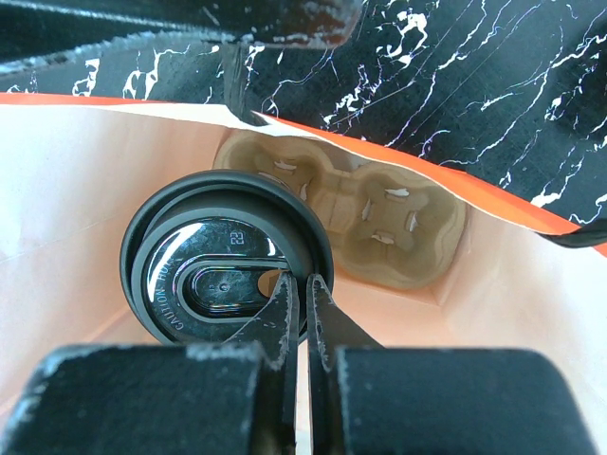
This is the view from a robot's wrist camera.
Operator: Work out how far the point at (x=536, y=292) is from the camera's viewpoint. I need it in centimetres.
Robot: 19.5 centimetres
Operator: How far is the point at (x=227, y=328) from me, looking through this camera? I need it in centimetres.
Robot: 15.0 centimetres
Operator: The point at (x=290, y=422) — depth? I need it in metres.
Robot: 0.062 metres
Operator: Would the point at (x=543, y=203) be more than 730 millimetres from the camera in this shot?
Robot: no
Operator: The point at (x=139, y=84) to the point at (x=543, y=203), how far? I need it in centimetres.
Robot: 38.8 centimetres
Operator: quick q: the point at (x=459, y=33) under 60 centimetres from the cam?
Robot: yes
